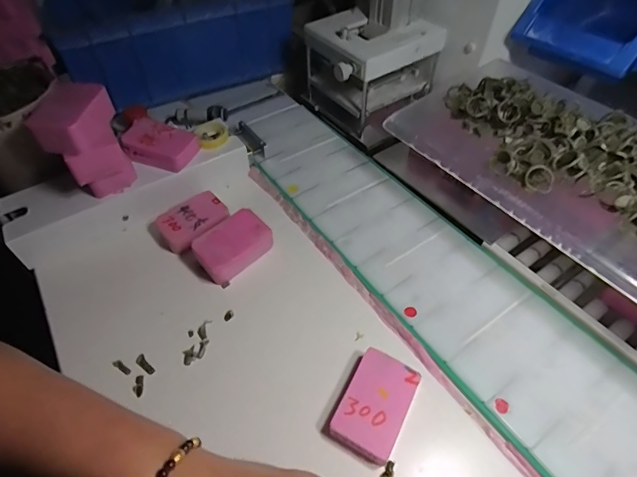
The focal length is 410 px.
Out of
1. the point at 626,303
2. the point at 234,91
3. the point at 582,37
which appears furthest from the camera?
the point at 234,91

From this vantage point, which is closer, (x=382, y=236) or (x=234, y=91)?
(x=382, y=236)

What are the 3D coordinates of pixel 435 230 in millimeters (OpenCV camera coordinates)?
(120, -9, 423)

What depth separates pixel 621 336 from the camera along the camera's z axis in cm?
36.3

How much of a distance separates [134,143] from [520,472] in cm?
44.4

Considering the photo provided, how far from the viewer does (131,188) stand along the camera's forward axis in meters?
0.42

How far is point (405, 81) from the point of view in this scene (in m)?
0.56

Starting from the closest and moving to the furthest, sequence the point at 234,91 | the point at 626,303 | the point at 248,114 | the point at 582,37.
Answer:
the point at 626,303 → the point at 582,37 → the point at 248,114 → the point at 234,91

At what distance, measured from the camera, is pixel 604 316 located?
37.2 cm

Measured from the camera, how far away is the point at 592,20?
51.8cm

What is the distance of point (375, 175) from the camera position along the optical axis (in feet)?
1.57

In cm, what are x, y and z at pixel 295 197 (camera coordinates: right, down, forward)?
(-2.6, -4.7, 45.3)

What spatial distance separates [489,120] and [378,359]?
0.23m

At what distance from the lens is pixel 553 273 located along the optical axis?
402 mm

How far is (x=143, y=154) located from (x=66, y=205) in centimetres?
9.3

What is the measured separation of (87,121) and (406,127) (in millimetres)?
298

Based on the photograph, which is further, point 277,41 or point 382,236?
point 277,41

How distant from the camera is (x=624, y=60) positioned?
0.39 metres

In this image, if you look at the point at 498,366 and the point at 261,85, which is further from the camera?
the point at 261,85

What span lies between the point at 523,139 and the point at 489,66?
0.485 feet

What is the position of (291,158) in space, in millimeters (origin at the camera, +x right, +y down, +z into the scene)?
(-34, -100, 495)

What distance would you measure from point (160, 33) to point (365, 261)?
40.0cm

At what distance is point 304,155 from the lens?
500 millimetres
